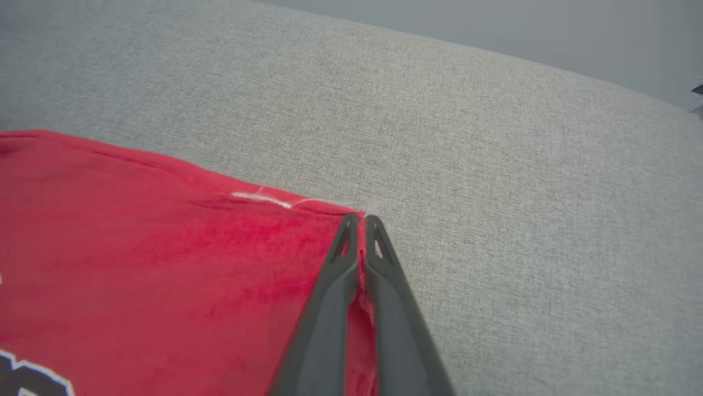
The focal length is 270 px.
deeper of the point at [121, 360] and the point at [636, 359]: The point at [636, 359]
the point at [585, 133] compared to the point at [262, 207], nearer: The point at [262, 207]
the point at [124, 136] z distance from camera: 165 millimeters
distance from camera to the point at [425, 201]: 162 millimeters
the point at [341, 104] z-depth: 186 millimeters
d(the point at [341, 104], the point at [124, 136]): 139 millimeters
